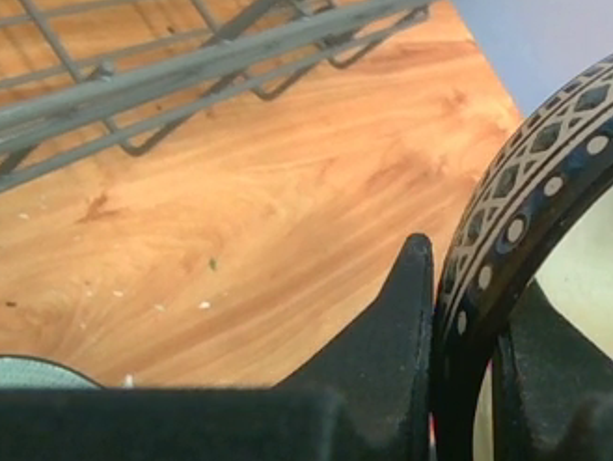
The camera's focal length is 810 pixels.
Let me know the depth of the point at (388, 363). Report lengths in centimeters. Around 9.0 cm.
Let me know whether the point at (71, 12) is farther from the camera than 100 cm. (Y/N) N.
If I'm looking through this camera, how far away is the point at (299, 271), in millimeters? Looks like 491 mm.
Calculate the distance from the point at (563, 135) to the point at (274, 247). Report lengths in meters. About 0.391 m.
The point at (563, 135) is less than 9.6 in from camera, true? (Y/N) Y.
